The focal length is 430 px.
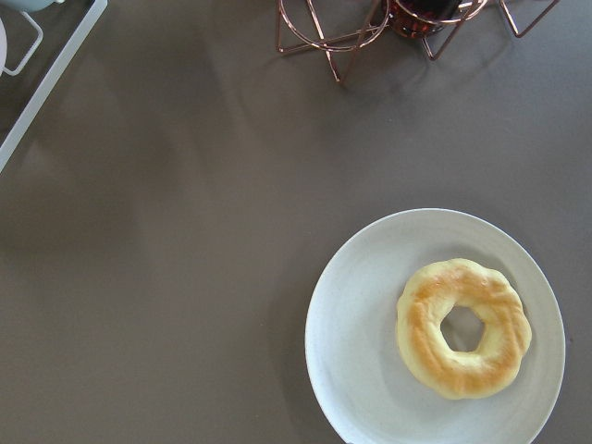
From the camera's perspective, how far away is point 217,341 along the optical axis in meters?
0.330

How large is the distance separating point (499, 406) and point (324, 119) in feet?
0.876

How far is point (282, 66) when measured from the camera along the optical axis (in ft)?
1.221

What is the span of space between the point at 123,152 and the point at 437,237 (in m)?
0.263

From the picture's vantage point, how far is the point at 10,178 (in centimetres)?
33.7

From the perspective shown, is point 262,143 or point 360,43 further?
point 262,143

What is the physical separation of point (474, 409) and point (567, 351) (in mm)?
94

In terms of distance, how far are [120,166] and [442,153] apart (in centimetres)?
26.9

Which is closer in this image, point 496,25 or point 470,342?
point 470,342

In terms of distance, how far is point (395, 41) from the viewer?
0.385 m

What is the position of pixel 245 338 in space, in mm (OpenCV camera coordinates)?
(-39, 88, 332)

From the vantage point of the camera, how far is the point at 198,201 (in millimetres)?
346

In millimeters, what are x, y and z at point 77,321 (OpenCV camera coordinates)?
(-165, 73, 323)

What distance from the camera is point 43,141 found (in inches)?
13.53

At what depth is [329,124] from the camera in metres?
0.367

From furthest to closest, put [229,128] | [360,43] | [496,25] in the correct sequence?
1. [496,25]
2. [229,128]
3. [360,43]

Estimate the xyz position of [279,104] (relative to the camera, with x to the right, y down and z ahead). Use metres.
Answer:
(-0.014, -0.103, 0.366)

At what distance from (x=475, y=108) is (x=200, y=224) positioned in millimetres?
259

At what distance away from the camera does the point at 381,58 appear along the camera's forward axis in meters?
0.381

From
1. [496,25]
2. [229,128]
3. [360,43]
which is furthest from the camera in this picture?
[496,25]

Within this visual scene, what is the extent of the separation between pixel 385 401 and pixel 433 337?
6.5 centimetres

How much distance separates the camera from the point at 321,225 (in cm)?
35.2

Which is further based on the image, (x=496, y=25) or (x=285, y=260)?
(x=496, y=25)
